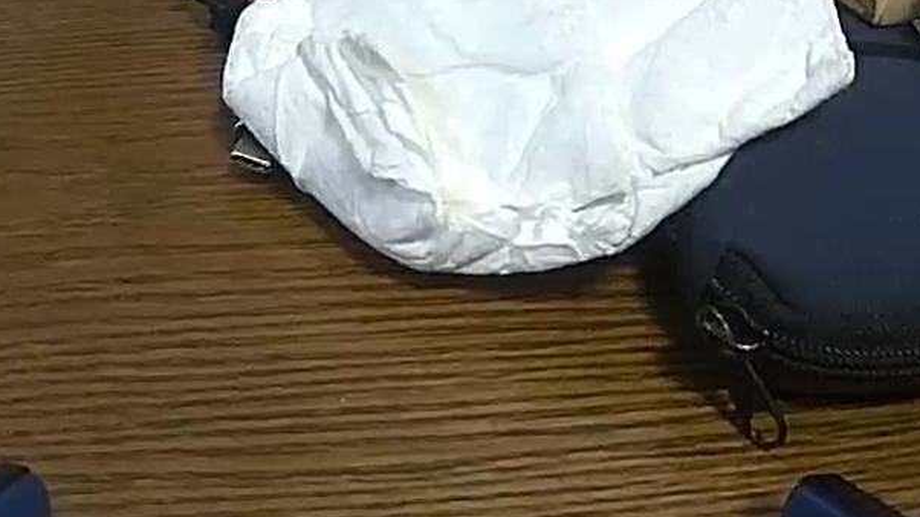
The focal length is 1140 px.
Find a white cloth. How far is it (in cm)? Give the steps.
Pixel: (514, 94)
Opposite edges: (282, 166), (833, 8)
Size in pixels = sqrt((833 - 282)**2 + (166 - 8)**2) = 573 px
Actual size ~ 10.3 cm
Distance from the camera = focal length * actual size / size in pixels = 1140 * 10.3 / 573 = 20.5 cm
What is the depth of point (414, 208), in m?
0.187
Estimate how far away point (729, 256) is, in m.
0.171
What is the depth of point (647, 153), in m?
0.184
